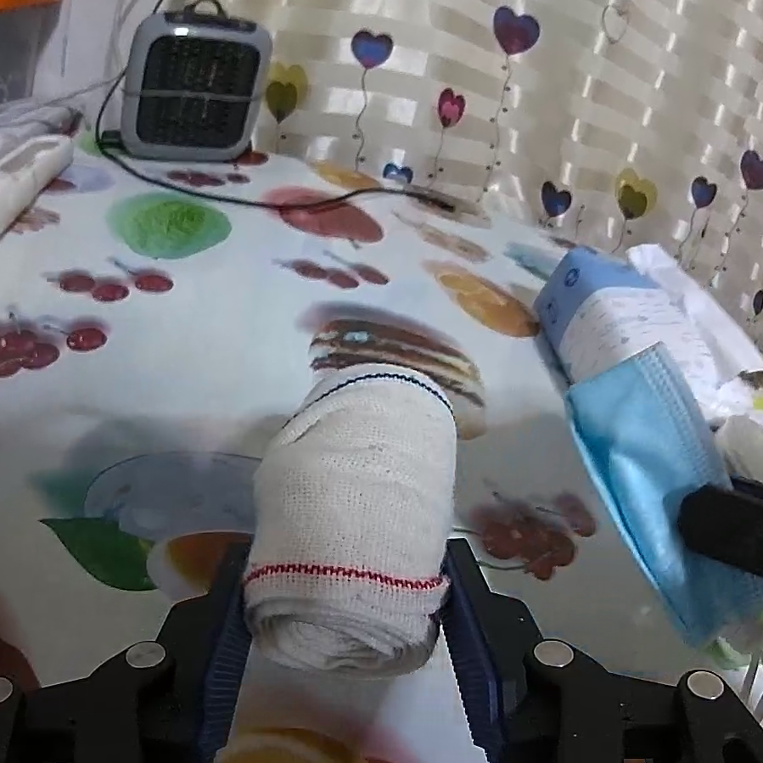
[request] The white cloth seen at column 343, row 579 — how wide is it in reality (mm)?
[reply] 43
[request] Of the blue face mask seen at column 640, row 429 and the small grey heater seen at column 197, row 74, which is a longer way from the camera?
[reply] small grey heater
